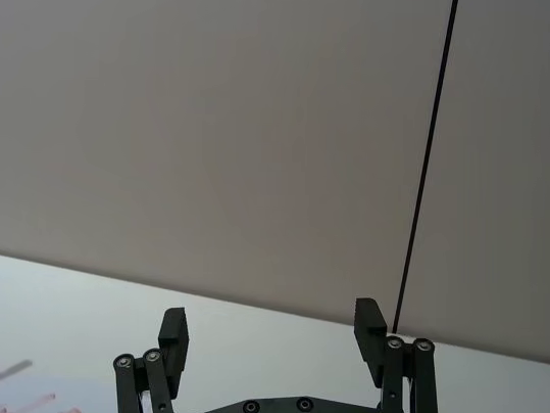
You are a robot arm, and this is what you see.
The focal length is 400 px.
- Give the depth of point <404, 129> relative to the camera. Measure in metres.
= 0.410
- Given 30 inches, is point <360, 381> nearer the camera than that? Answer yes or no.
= Yes
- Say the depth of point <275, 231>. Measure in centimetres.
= 47.5
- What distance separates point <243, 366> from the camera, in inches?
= 15.9
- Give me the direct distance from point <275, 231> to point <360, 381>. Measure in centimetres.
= 18.5
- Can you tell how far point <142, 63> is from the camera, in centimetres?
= 45.0
